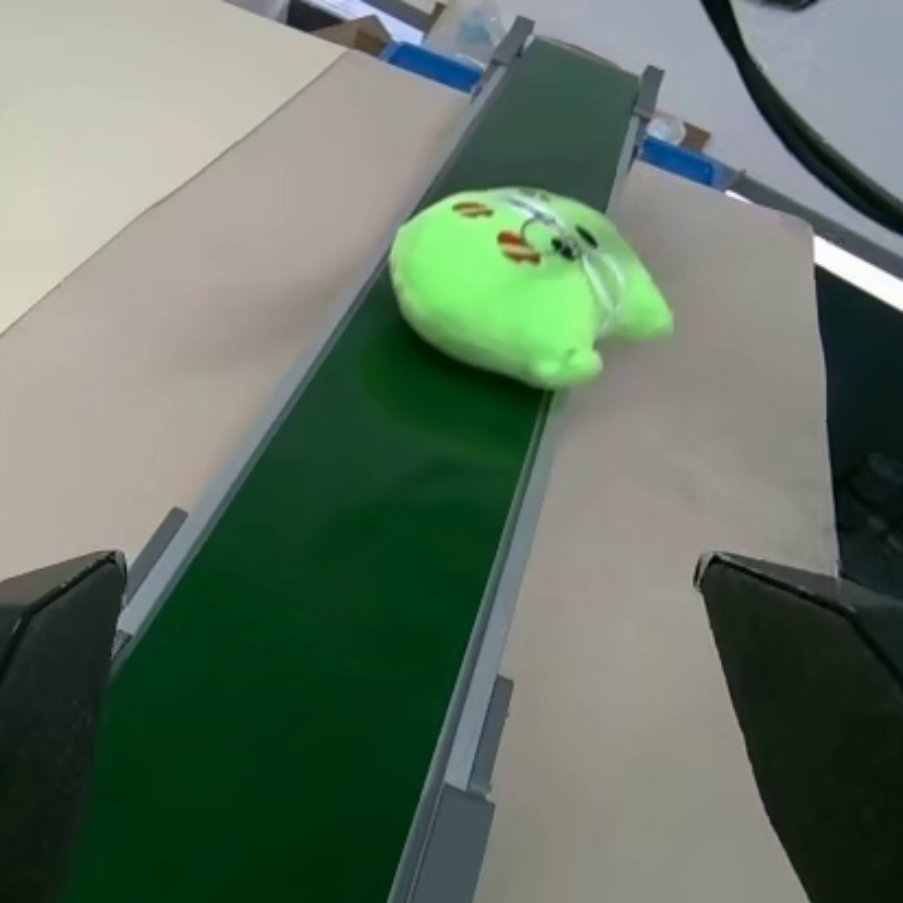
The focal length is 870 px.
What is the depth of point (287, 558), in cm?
23.3
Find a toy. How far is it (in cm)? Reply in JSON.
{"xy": [523, 278], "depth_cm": 27.9}
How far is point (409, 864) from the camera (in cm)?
18.4
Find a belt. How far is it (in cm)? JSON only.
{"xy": [337, 637], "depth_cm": 21.8}
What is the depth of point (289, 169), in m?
0.529
